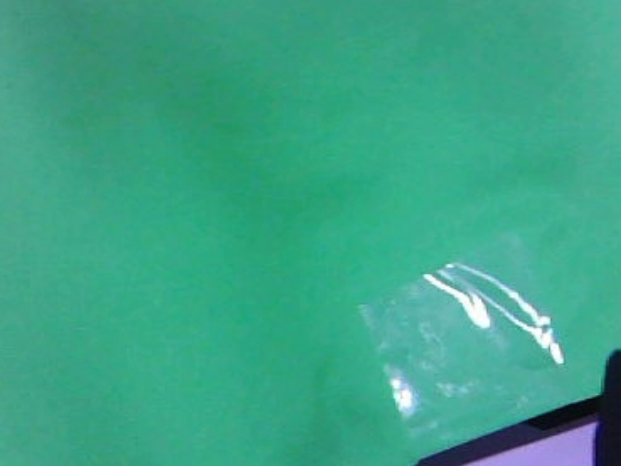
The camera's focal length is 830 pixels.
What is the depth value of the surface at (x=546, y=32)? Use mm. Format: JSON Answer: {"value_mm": 244}
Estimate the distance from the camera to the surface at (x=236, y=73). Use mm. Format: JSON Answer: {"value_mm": 245}
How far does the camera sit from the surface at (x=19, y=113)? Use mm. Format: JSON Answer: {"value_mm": 237}
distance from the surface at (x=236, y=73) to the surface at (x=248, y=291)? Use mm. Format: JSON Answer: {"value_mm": 68}
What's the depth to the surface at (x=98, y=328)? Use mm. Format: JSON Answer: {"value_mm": 260}
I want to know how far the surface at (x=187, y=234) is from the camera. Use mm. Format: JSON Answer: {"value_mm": 253}
